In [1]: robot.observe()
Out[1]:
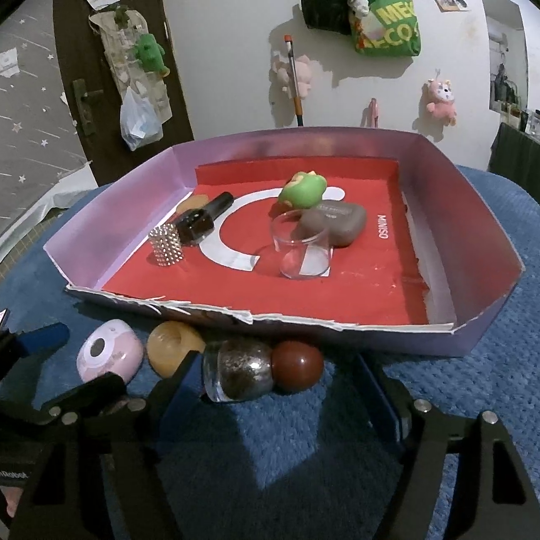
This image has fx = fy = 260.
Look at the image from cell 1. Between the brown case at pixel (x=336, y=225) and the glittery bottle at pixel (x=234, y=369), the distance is 12.6cm.
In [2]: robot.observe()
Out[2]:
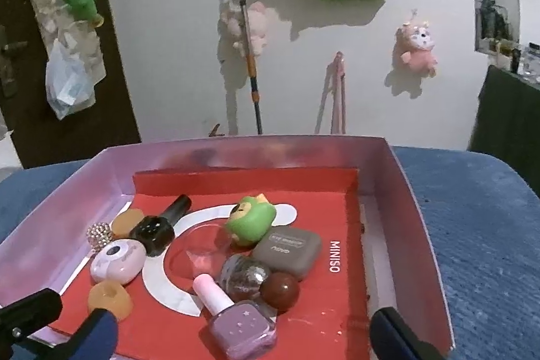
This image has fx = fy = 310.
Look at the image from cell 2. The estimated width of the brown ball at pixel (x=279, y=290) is 2.5cm.
